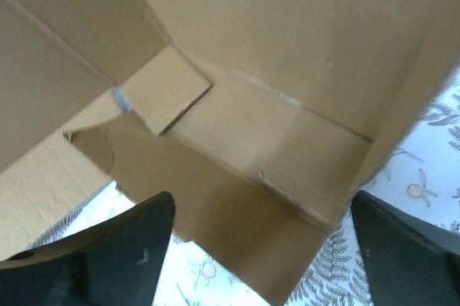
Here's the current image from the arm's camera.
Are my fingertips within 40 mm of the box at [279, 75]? no
